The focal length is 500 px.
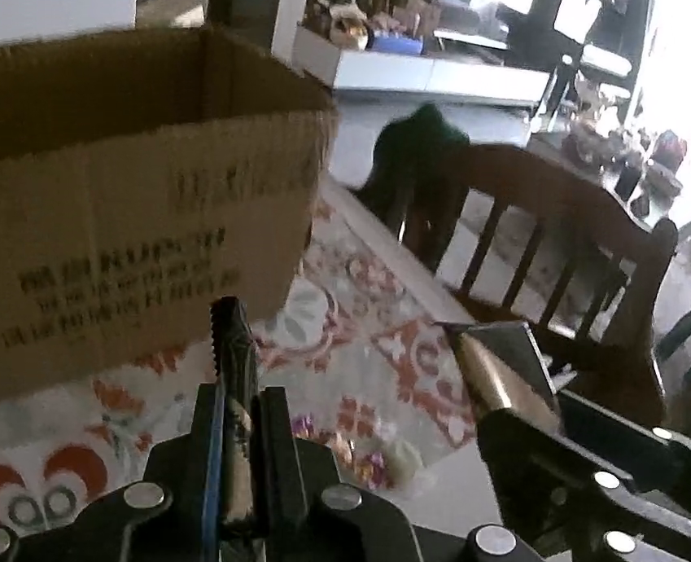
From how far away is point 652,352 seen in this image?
50.3 centimetres

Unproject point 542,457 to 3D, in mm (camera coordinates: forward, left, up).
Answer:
(135, -61, -51)

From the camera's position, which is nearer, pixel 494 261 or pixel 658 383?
pixel 658 383

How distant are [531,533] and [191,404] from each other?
0.198 metres

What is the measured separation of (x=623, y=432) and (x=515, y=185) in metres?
0.421

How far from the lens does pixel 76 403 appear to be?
0.794ft

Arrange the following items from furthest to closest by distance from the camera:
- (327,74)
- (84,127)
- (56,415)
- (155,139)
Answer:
1. (327,74)
2. (84,127)
3. (56,415)
4. (155,139)

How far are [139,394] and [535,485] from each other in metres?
0.215

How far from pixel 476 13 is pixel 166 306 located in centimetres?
333.6

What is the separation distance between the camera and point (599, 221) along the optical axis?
0.534m

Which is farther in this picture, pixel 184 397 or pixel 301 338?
pixel 301 338

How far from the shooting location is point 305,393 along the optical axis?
297 millimetres

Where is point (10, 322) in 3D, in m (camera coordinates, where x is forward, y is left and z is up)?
(0.191, 0.151, -0.020)

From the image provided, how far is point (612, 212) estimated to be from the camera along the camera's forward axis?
1.730ft

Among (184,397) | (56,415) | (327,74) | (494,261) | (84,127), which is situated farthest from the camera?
(327,74)

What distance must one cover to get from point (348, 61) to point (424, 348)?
6.938ft

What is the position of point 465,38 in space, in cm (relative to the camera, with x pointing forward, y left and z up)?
(294.6, -85.1, 154.8)

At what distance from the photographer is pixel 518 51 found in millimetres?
3331

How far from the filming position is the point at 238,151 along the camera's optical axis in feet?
0.697

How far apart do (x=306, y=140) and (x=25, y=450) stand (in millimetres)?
216

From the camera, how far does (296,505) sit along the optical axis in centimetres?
7.6

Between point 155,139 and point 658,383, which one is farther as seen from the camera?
point 658,383

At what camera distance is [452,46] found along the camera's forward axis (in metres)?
2.781
